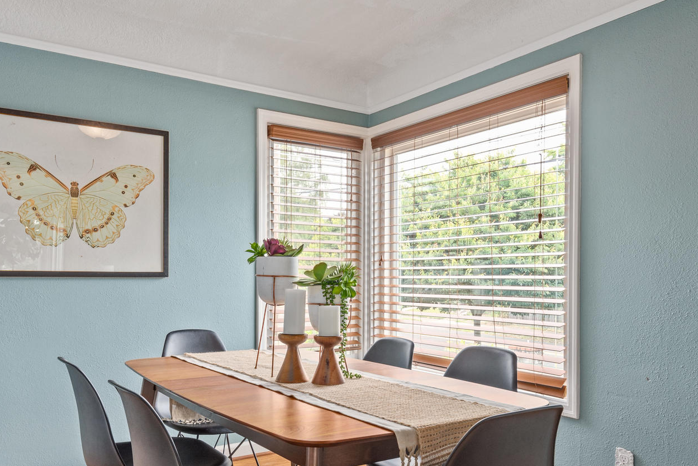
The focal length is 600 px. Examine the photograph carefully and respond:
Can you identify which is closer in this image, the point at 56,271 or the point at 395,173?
the point at 56,271

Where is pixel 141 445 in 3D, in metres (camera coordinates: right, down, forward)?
(-0.53, 0.54, 1.48)

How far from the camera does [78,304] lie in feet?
10.5

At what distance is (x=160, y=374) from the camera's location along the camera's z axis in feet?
7.31

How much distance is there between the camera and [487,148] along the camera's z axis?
347cm

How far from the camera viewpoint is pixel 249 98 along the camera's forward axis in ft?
12.7

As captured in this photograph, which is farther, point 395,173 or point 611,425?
point 395,173

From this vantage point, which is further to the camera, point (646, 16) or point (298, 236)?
point (298, 236)

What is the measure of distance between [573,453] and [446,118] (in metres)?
2.01

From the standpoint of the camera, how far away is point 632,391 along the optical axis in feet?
8.74

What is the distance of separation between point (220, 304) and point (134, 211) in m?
0.76

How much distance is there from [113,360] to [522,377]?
2.24 m

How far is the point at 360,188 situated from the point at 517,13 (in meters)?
1.61

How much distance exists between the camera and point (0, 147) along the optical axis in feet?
9.83

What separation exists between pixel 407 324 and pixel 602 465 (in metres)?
1.50

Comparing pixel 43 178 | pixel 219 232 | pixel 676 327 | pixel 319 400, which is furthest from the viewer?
pixel 219 232

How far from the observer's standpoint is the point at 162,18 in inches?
129

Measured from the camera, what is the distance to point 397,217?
4122mm

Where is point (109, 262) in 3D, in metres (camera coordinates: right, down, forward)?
(-1.33, 0.17, 3.28)

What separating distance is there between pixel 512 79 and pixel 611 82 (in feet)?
1.85

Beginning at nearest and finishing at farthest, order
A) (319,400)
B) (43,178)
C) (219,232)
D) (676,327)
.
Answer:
(319,400) → (676,327) → (43,178) → (219,232)

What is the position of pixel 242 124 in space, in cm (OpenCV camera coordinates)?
(-68, -68, 383)

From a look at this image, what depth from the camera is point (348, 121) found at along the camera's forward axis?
431 centimetres
